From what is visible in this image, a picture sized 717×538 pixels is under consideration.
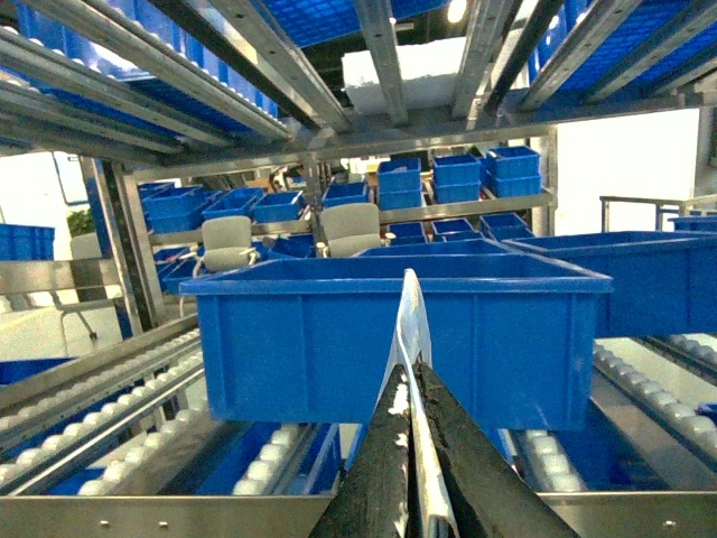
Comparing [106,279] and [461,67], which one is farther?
[106,279]

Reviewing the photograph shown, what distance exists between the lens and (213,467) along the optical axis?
508mm

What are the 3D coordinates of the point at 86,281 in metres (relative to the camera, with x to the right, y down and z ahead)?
(-0.712, 0.012, 1.127)

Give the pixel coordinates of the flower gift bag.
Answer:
(412, 336)

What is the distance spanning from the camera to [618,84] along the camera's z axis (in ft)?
3.11

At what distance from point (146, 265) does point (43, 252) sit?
0.28m

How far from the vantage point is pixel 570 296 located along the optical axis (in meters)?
0.47

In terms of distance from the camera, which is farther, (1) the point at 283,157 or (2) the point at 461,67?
(1) the point at 283,157

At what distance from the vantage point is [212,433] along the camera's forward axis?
0.55 m

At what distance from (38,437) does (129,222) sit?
21.92 inches

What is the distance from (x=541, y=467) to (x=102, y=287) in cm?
113.6

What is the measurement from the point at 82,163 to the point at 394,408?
132.8 centimetres

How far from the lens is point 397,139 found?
1142 millimetres

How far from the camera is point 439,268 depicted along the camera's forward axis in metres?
0.83

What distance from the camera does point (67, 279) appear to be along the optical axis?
3.512 ft

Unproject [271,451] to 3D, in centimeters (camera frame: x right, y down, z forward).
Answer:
(-11.1, 19.8, 50.9)

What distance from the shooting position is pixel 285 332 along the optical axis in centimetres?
51.8

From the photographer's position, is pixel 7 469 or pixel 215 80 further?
pixel 215 80
